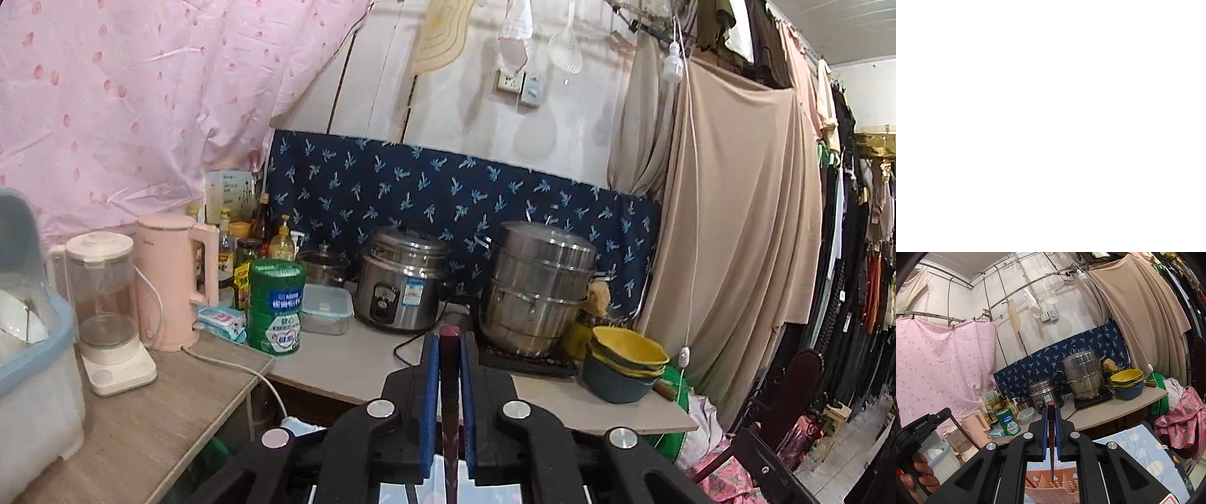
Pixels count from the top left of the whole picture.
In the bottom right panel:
The blue patterned cloth at pixel (x=1138, y=448) lies at a distance from the spot at (x=1021, y=313) of about 153.2 centimetres.
Of the spot at (x=1059, y=314) and the blue patterned cloth at pixel (x=1138, y=448), the one with the larger depth is the spot at (x=1059, y=314).
From where the picture was taken, the spot at (x=1021, y=313) is about 120.0 centimetres away.
The range from the camera to the spot at (x=1027, y=367) is 120.7 centimetres.
The range from the camera to the spot at (x=1117, y=443) is 40.6 centimetres.
Between the spot at (x=1117, y=431) and the spot at (x=1101, y=344), the one that lies farther from the camera is the spot at (x=1101, y=344).
The distance from the camera to the spot at (x=1017, y=395) comes out to 134.0 centimetres.
